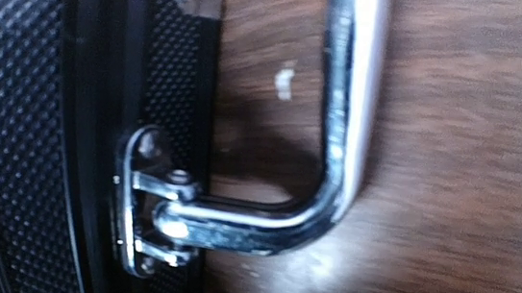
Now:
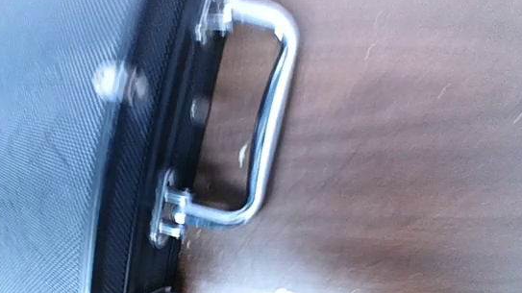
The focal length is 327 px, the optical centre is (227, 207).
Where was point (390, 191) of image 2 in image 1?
out of view
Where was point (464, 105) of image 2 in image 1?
out of view
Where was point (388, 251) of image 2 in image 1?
out of view
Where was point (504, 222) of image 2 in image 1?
out of view
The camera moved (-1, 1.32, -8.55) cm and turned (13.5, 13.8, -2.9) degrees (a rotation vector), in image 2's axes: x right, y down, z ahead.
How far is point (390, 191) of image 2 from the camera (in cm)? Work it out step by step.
In image 1: out of view, so can't triangulate
Depth by eye ≈ 12.6 cm
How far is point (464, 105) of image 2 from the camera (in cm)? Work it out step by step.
In image 1: out of view, so can't triangulate
Depth by eye ≈ 10.8 cm
